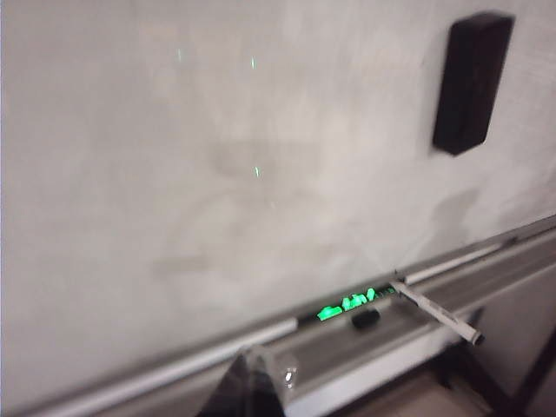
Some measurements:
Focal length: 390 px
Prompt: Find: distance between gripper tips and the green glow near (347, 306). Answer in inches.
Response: approx. 16.1 inches

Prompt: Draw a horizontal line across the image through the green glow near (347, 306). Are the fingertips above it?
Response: no

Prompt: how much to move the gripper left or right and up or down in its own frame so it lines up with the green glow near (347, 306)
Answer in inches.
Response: right 3.3 inches / down 10.3 inches

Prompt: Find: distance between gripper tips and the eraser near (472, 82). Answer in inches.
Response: approx. 13.5 inches

